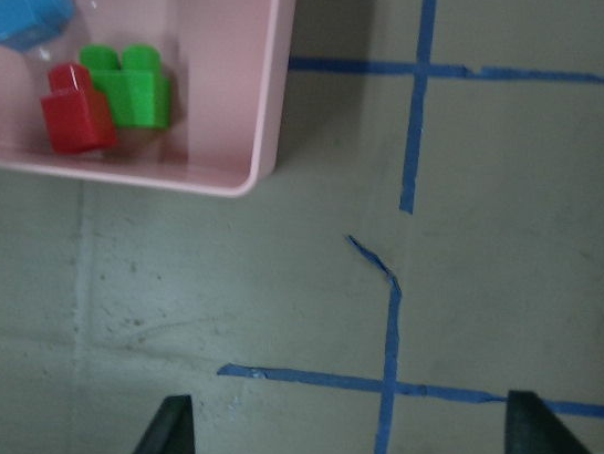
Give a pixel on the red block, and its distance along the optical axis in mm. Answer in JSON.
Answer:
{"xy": [77, 121], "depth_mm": 336}

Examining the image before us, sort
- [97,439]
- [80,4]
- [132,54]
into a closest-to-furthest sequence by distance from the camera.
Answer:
[132,54], [80,4], [97,439]

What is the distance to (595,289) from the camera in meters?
0.366

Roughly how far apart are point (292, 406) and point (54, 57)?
12.92 inches

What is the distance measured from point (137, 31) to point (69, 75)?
74mm

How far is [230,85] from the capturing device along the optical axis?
382 mm

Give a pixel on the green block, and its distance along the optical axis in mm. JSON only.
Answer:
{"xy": [135, 88], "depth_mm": 356}

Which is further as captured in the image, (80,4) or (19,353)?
(19,353)

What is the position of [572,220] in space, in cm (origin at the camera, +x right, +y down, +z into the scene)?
(19.2, -0.4, 36.3)

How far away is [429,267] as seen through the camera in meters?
0.379

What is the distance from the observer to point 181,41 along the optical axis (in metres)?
0.383

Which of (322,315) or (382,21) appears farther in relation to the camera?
(322,315)

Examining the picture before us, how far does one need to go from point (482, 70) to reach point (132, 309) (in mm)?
321

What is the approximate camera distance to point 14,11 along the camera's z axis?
0.360 meters

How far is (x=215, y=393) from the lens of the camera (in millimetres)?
411

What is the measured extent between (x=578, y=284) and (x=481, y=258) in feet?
0.229

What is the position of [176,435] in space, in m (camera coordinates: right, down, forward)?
(-0.031, 0.052, 0.130)

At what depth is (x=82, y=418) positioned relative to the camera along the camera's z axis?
428 millimetres

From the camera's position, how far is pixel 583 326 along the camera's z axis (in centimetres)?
37.0
